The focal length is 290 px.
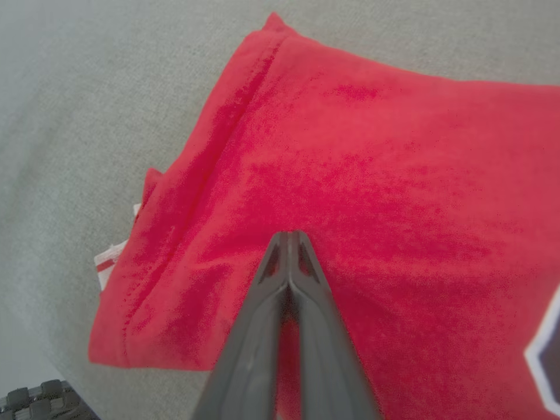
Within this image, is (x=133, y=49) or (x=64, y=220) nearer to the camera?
(x=64, y=220)

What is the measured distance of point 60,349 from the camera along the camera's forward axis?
148 millimetres

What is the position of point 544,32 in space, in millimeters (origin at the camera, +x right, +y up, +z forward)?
(148, 100, 152)

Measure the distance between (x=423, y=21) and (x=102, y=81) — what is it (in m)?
0.247

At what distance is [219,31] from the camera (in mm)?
232

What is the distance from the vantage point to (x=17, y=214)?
20.7cm

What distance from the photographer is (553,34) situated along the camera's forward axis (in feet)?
0.491

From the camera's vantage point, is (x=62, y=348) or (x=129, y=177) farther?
(x=129, y=177)

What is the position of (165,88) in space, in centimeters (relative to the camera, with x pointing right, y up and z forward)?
(-8.2, 8.7, 21.7)

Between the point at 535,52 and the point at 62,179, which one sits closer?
the point at 535,52

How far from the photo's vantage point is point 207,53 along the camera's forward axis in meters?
0.222

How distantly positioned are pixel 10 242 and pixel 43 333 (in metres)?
0.080

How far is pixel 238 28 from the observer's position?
22.7cm

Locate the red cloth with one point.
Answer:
[392,192]

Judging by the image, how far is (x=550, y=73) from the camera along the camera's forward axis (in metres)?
0.137

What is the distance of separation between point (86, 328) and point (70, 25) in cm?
35.4

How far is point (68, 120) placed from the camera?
243mm

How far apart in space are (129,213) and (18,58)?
1.095 feet
